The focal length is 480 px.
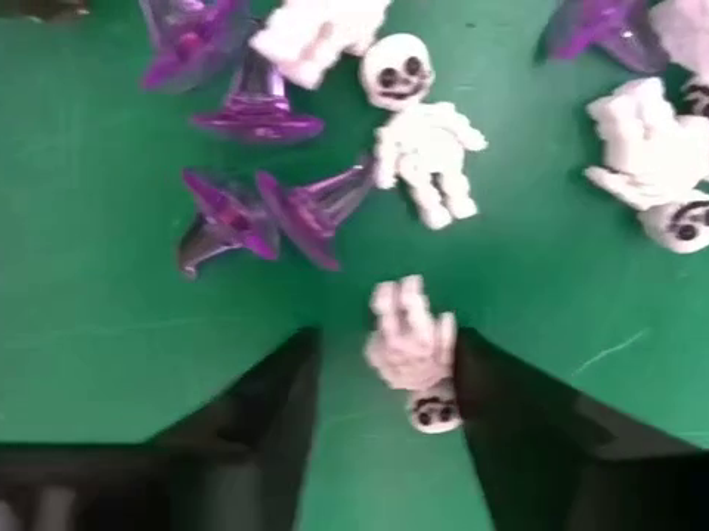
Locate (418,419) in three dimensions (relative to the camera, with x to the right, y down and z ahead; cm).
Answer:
(1.4, 3.3, 10.3)

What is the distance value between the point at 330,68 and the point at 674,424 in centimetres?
10.7

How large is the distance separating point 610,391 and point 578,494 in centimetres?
5.6

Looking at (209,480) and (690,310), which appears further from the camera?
(690,310)

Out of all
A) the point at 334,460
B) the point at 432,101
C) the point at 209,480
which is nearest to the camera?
the point at 209,480

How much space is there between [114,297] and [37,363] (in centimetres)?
2.3

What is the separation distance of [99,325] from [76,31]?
0.175 feet

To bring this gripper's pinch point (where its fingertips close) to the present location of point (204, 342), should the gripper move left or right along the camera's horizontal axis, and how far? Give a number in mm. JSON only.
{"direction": "left", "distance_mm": 37}

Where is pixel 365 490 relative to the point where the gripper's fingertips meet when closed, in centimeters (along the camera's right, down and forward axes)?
(-0.4, 3.3, 0.0)

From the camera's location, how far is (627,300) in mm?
100

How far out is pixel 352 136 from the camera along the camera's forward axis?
86 mm

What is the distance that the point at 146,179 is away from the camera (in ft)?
0.280

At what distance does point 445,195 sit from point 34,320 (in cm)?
8.4

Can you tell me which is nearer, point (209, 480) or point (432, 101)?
point (209, 480)

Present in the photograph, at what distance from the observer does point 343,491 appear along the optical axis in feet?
0.358

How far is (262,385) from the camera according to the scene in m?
0.075

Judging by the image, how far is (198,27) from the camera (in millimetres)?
75

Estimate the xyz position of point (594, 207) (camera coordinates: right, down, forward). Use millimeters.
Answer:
(46, -11, 94)

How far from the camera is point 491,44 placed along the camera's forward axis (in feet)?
0.273

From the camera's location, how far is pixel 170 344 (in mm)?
96

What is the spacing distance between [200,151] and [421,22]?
4.4 centimetres

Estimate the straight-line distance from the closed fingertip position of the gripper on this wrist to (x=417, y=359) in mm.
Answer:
12

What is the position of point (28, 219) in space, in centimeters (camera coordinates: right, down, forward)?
(-6.0, -0.9, 8.6)

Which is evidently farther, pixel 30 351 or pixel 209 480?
pixel 30 351

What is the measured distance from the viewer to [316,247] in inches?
3.50

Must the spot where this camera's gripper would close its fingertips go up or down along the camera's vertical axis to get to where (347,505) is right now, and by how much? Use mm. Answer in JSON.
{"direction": "down", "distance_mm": 36}

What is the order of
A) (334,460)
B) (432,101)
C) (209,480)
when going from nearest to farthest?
(209,480), (432,101), (334,460)
